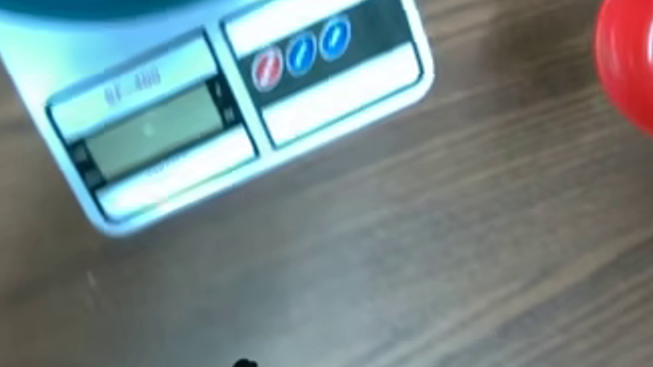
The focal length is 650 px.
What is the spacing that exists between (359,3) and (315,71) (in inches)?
1.20

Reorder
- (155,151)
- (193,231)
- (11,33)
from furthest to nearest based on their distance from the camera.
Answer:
(193,231) → (155,151) → (11,33)

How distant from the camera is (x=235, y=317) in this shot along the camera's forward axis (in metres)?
0.290

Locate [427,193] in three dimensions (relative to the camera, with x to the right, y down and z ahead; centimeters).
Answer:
(4.3, 0.4, 29.6)

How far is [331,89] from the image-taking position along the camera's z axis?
260mm

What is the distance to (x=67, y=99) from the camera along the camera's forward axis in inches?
9.22

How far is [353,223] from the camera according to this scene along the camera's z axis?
0.958 ft

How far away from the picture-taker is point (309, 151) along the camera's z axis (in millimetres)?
280

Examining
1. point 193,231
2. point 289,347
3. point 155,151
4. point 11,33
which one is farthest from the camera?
point 289,347

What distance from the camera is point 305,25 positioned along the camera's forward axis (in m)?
0.249

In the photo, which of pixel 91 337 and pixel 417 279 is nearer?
pixel 91 337

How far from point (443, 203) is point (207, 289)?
4.39 inches

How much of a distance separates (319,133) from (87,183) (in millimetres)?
95

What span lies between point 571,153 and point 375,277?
103mm

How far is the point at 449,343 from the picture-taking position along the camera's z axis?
31.5 centimetres

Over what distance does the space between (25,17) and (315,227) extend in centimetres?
16.5

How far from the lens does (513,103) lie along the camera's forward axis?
29.6 cm

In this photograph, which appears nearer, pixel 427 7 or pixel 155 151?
pixel 155 151

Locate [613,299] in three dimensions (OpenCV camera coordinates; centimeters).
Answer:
(13.4, 5.5, 32.8)

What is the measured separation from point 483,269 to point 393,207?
5.3 centimetres

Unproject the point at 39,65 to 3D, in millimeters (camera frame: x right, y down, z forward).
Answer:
(-106, -44, 229)

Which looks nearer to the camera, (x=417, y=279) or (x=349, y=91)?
(x=349, y=91)

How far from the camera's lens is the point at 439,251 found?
0.303 metres
